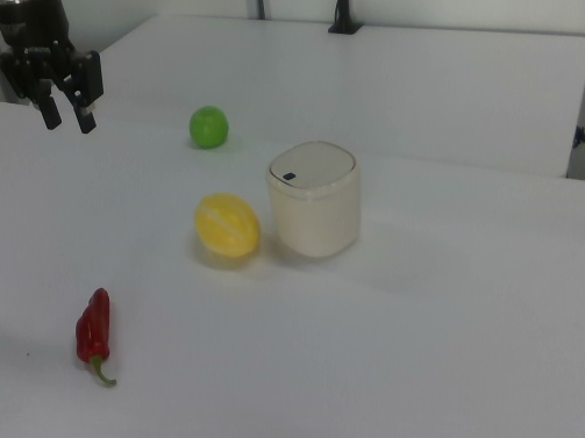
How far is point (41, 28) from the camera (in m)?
0.78
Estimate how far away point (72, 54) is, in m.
0.80
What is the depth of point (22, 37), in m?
0.78
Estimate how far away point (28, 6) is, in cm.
76.7
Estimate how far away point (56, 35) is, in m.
0.79
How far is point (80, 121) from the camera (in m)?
0.85
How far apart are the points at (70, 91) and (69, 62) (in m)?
0.04
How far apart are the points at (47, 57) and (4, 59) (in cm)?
7.0
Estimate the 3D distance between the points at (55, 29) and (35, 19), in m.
0.03
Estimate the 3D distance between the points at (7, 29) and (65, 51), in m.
0.07
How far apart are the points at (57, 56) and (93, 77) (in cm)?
4.6
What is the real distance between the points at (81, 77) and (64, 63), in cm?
2.6
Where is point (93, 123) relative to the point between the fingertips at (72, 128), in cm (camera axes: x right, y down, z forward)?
3.1, -0.4, -2.2
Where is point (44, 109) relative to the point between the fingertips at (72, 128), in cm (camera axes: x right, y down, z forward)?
-3.2, -2.2, -1.0
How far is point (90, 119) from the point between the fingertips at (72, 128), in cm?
4.2
